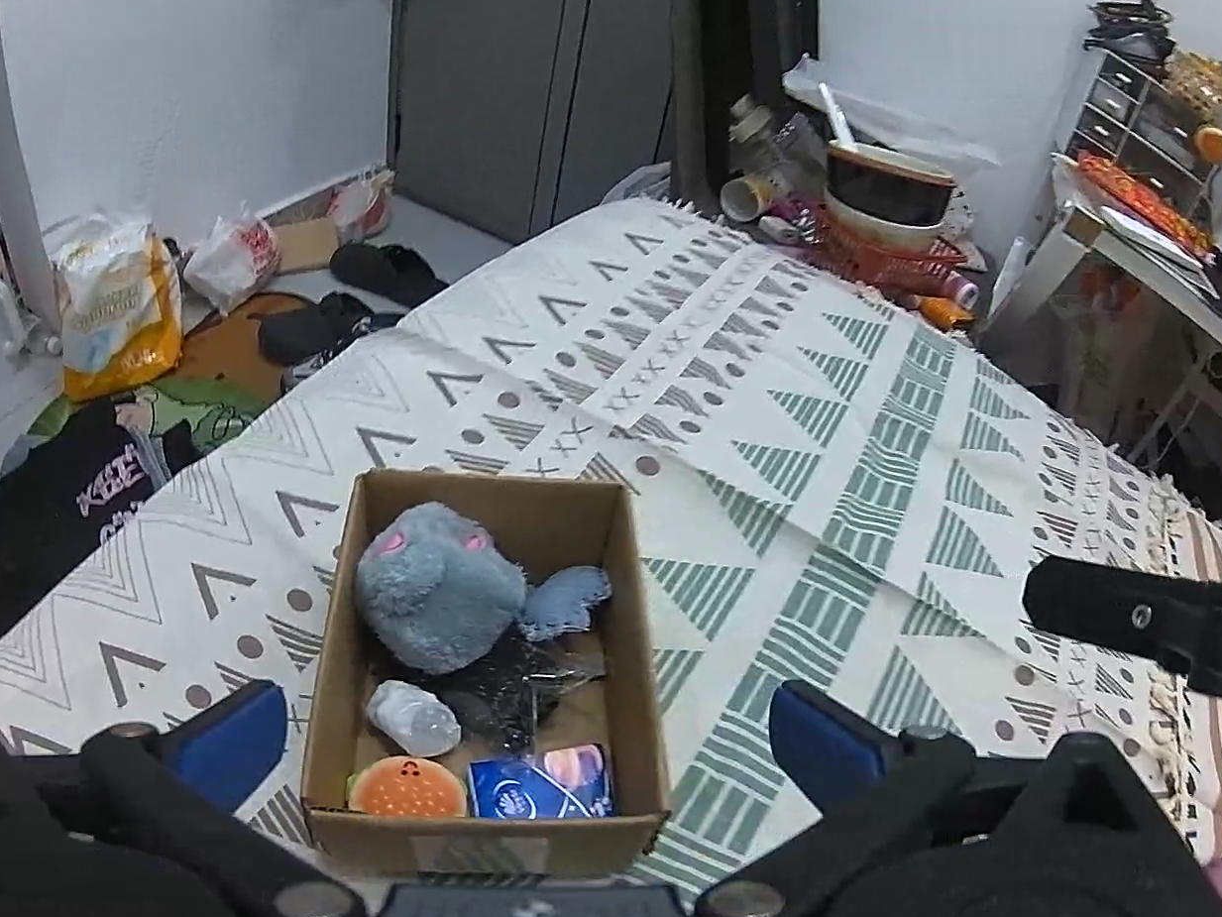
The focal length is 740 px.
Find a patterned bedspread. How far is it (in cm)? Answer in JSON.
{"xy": [836, 465], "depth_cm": 59.3}
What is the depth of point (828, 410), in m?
0.640
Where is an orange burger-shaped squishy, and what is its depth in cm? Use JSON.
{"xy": [405, 787], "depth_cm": 35.3}
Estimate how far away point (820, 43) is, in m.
1.003
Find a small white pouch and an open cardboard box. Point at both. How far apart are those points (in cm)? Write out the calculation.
Small white pouch: at (415, 718), depth ≈ 37.4 cm
Open cardboard box: at (643, 643), depth ≈ 35.8 cm
Offset in the image plane ≈ 12.4 cm
Depth offset = 37.4 − 35.8 = 1.6 cm
Distance = √(offset in the image plane² + depth offset²) = √(12.4² + 1.6²) = 12.5 cm
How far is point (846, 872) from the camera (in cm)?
6.3
